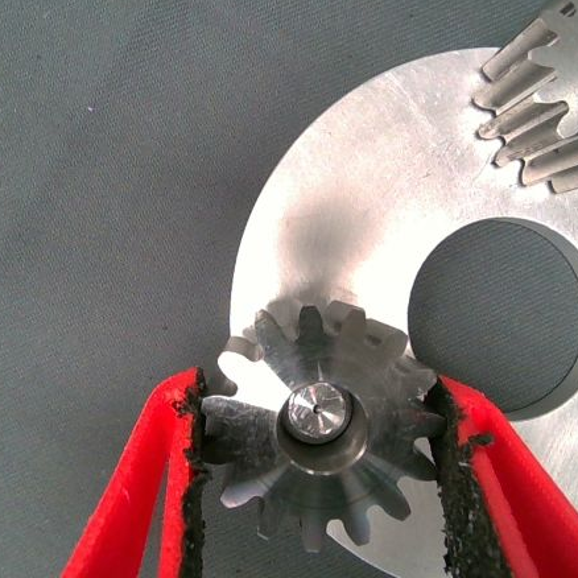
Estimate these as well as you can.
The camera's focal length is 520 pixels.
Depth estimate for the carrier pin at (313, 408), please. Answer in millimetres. around 85 mm
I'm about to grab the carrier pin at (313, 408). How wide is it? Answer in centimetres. around 1.1 cm
